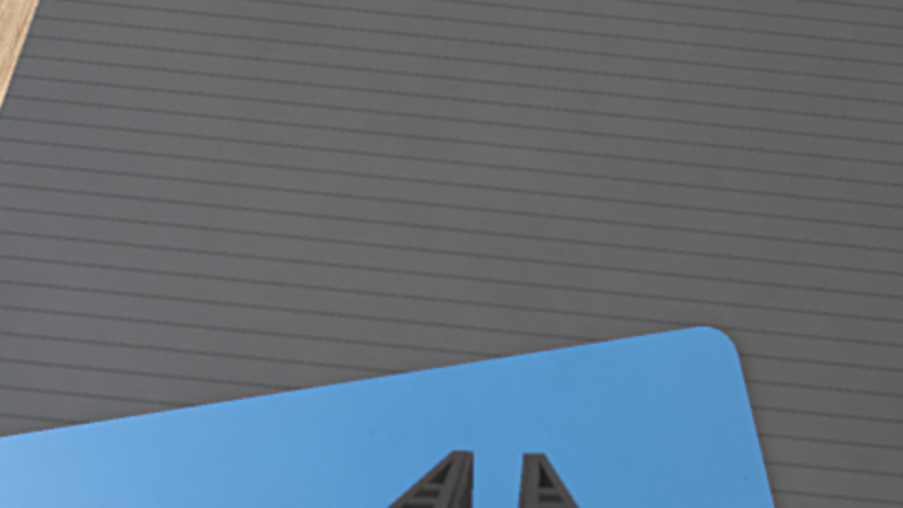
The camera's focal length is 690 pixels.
How far ahead of the fingertips is pixel x=758, y=109, measured along the gripper's pointing direction in inches?
For the fingertips to be even with pixel x=758, y=109, the arm must advance 5.5 inches.
How much should the hand move in the plane normal to the approach direction to point right at pixel x=758, y=109 in inches?
Before approaching pixel x=758, y=109, the arm must first move 3.9 inches right and 3.8 inches up.
